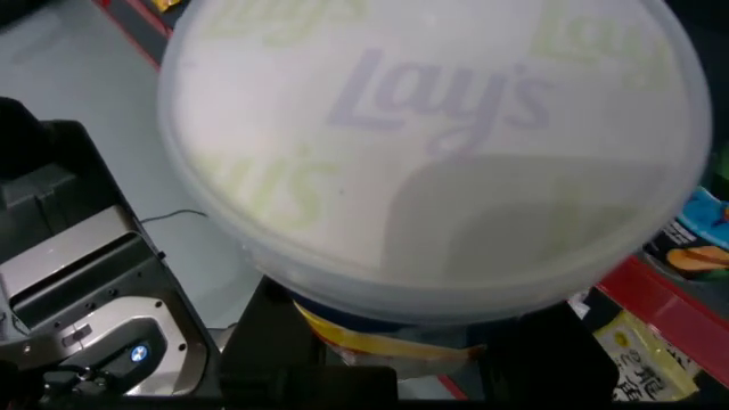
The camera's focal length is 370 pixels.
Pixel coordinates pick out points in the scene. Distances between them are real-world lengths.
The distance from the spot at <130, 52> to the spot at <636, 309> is 213 centimeters.
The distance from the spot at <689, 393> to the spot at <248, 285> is 112 centimeters.
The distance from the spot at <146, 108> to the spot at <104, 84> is 28 centimeters.
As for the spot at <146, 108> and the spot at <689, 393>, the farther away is the spot at <146, 108>.
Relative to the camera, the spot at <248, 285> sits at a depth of 126 centimeters.
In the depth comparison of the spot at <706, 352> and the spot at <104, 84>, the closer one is the spot at <706, 352>.
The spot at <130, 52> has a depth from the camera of 177 centimeters.
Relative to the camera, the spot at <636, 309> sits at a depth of 29 centimeters.
